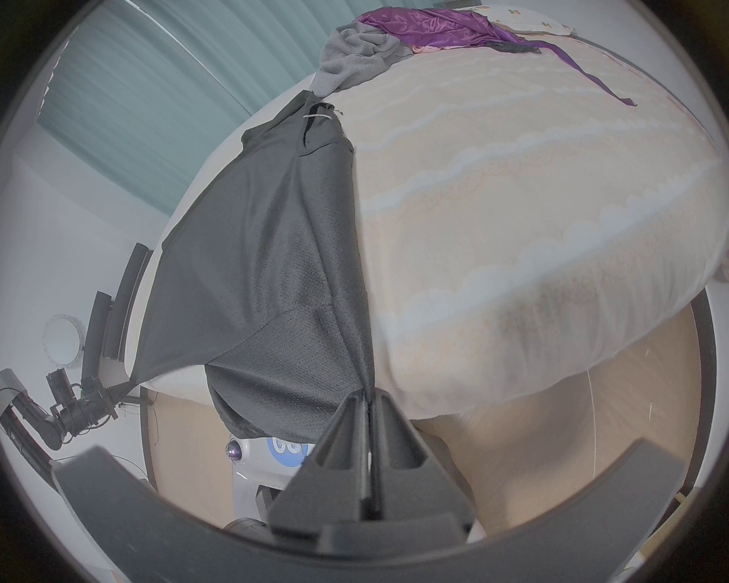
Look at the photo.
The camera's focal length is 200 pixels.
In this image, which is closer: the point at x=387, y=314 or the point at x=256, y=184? point at x=387, y=314
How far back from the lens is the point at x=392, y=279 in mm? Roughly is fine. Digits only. 100
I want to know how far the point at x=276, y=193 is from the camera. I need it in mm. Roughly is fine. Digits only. 172
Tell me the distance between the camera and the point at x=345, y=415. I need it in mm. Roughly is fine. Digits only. 68
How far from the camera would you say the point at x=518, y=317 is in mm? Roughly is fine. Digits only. 70
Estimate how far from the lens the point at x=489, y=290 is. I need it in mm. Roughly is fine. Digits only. 77
